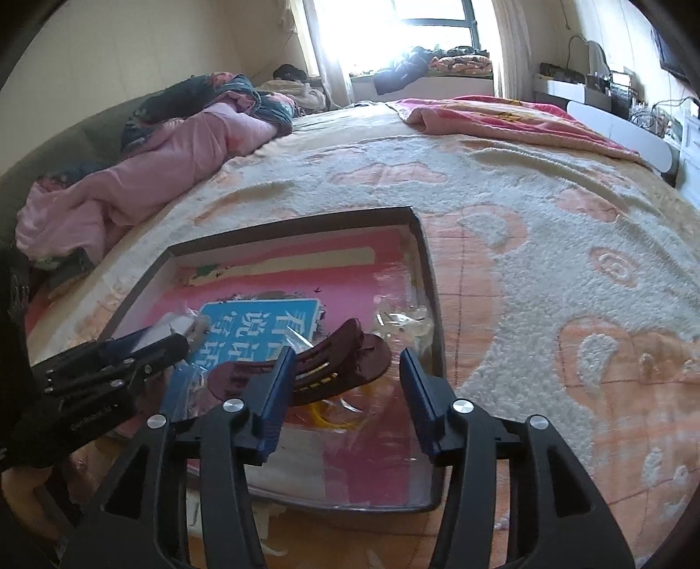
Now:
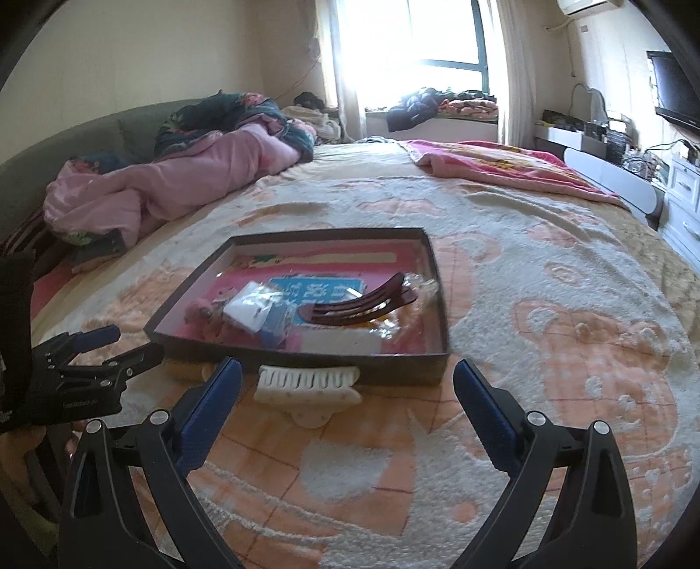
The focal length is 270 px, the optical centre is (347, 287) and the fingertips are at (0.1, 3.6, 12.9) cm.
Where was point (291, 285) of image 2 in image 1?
[223, 315]
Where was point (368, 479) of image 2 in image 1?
out of view
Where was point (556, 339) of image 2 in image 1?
[617, 393]
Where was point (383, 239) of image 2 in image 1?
[357, 228]
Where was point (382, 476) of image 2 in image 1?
out of view
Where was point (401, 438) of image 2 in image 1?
out of view
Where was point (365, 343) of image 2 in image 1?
[299, 456]
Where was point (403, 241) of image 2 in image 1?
[385, 228]
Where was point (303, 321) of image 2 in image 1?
[214, 398]
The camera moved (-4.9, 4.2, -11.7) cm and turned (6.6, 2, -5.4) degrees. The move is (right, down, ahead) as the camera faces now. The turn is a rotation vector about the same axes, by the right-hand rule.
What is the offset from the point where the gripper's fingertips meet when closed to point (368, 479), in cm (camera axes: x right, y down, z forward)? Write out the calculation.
Match in image 1: out of view, so can't triangulate
Depth by eye ≈ 13.7 cm
Right of the camera ≈ 1.3 cm
Down from the camera ≈ 12.0 cm
From the fingertips = (right, down, depth) - fingertips = (1.3, 12.0, 13.7) - (0.1, 3.6, 12.9) = (1.2, 8.4, 0.8) cm
Between the fingers? no
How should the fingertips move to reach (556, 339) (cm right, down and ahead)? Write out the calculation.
Match in image 1: (617, 393)
Lens distortion: too large to triangulate
Depth by eye ≈ 20.8 cm
Right of the camera ≈ 21.2 cm
Down from the camera ≈ 5.3 cm
From the fingertips = (right, down, depth) - fingertips = (21.2, 5.3, 20.8) - (0.1, 3.6, 12.9) = (21.1, 1.7, 7.9) cm
Between the fingers? no
